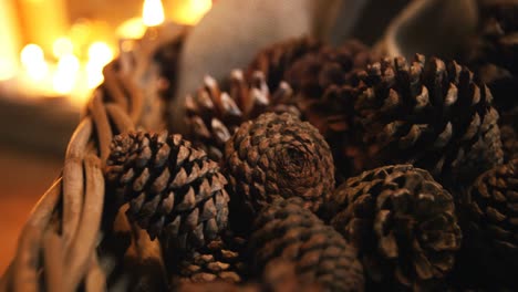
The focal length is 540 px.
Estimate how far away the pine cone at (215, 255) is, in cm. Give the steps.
Edge pixels: (178, 267), (243, 267)
Actual size ≈ 4.4 cm
Apparent size = 243 - 178 = 65 px
Distance from the camera = focal length · actual size / apparent size = 540 · 4.4 / 65 = 36.6 cm
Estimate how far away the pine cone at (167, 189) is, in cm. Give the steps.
Edge pixels: (108, 182), (227, 182)
Actual size ≈ 7.8 cm
Apparent size = 227 - 108 = 119 px
Distance from the camera = focal length · actual size / apparent size = 540 · 7.8 / 119 = 35.4 cm
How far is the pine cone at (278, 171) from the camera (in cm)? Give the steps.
Edge pixels: (222, 167), (334, 167)
Actual size ≈ 8.0 cm
Apparent size = 334 - 222 = 112 px
Distance from the camera = focal length · actual size / apparent size = 540 · 8.0 / 112 = 38.6 cm
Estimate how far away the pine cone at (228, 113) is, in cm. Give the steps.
Edge pixels: (191, 137), (286, 82)
Actual size ≈ 10.3 cm
Apparent size = √((286 - 191)² + (137 - 82)²) = 110 px
Distance from the camera = focal length · actual size / apparent size = 540 · 10.3 / 110 = 50.6 cm
